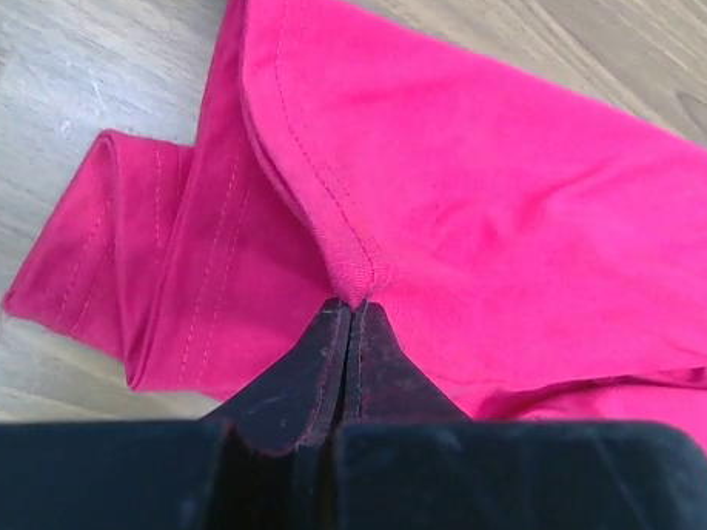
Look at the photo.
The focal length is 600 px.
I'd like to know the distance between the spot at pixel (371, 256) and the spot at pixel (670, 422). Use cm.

About 15.7cm

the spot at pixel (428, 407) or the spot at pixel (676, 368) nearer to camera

The spot at pixel (428, 407)

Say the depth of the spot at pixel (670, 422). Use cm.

About 25.4cm

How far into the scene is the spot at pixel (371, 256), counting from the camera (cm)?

About 20.4cm

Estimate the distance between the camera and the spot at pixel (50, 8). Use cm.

About 18.6cm

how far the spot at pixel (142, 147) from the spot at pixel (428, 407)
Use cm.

About 14.7cm

